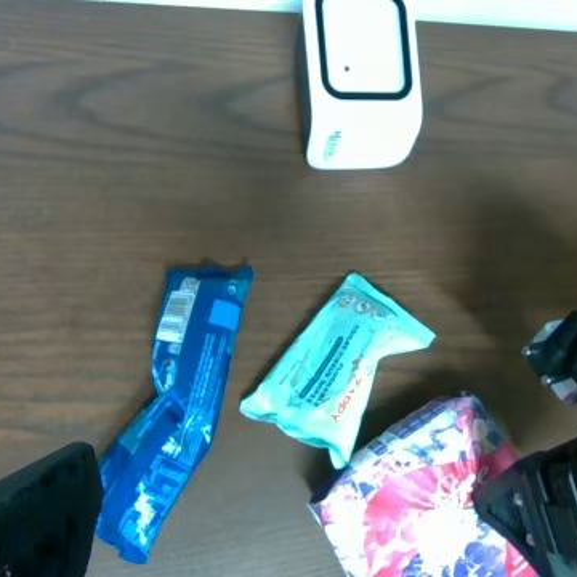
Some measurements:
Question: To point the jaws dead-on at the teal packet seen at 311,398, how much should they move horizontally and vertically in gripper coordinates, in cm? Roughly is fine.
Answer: Left: 2 cm, then down: 15 cm

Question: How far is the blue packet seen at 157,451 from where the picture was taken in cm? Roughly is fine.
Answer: Roughly 31 cm

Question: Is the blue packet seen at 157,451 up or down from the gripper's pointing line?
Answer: Down

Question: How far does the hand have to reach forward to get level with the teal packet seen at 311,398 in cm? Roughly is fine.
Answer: Roughly 21 cm

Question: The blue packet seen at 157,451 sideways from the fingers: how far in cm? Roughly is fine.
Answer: Left: 11 cm

